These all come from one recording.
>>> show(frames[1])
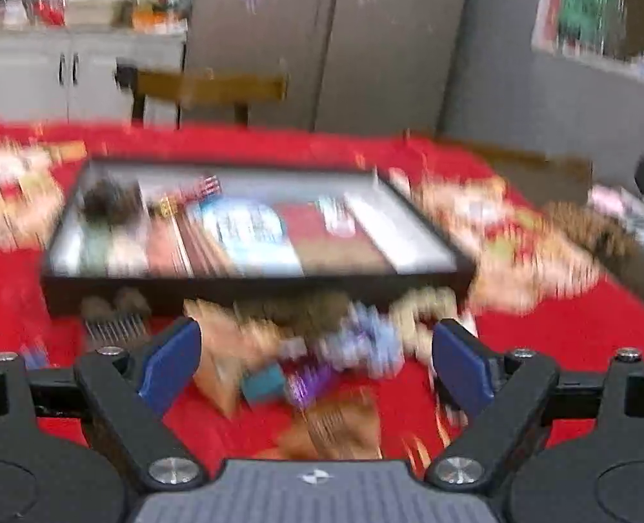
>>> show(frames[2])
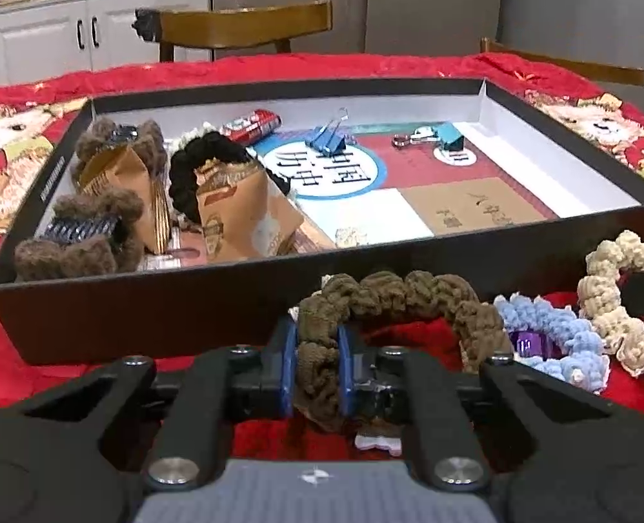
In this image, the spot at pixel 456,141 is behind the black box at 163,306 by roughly 16.5 cm.
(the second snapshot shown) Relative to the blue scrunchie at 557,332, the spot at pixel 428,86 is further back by 18.7 cm.
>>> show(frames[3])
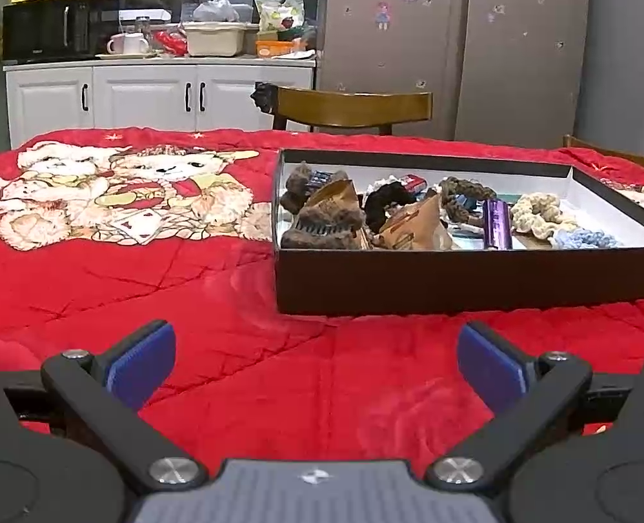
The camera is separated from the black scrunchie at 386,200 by 36.1 cm.
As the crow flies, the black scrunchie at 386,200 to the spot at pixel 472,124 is 129.8 cm.
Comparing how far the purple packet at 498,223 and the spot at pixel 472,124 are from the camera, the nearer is the purple packet at 498,223.
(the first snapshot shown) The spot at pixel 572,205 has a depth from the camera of 72.2 cm.
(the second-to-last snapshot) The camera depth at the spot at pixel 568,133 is 28.9 cm.
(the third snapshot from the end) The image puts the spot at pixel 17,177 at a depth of 44.9 cm.
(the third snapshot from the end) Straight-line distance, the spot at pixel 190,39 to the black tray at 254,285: 129.9 cm.
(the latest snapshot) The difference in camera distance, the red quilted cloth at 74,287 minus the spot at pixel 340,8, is -105.3 cm.
